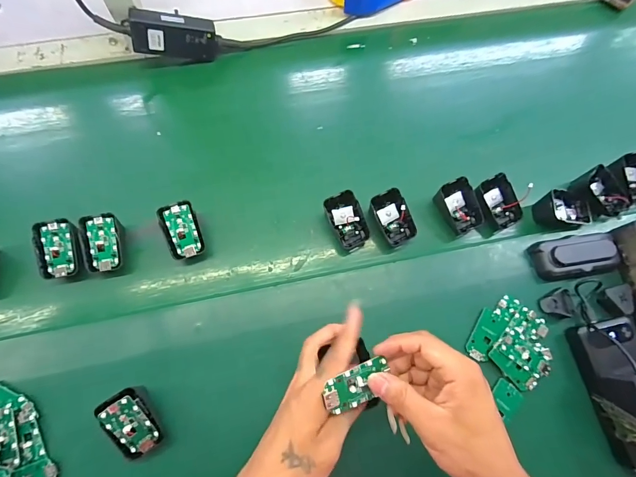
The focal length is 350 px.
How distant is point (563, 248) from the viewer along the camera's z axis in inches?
17.38

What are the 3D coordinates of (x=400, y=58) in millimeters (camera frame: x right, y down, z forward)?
(138, -303, 587)

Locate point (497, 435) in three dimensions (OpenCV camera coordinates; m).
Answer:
(0.131, 0.144, 0.255)

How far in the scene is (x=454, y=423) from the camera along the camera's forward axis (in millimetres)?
259

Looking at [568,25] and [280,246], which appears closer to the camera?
[280,246]

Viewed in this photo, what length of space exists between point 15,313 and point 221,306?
24.9cm

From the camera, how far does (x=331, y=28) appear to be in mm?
592

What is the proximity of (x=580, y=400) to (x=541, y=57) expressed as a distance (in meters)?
0.533

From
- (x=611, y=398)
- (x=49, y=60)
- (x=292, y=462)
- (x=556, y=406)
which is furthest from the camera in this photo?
(x=49, y=60)

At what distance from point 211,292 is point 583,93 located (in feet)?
2.437

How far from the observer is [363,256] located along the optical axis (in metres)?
0.464

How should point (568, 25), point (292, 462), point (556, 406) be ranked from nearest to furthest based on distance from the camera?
point (292, 462) → point (556, 406) → point (568, 25)

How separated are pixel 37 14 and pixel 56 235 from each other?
46.0 cm

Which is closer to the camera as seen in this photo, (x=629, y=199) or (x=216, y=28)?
(x=629, y=199)

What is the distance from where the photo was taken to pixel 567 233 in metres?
0.470

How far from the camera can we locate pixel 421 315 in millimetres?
439

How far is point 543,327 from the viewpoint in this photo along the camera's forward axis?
0.429m

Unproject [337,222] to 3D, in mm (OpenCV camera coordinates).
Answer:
(26, -21, 459)

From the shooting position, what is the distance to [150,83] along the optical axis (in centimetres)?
57.9

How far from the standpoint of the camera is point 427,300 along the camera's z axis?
0.444m

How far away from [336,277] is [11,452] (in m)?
0.387

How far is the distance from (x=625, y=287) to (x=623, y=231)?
0.072 meters

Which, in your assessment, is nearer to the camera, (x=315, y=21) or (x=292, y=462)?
(x=292, y=462)
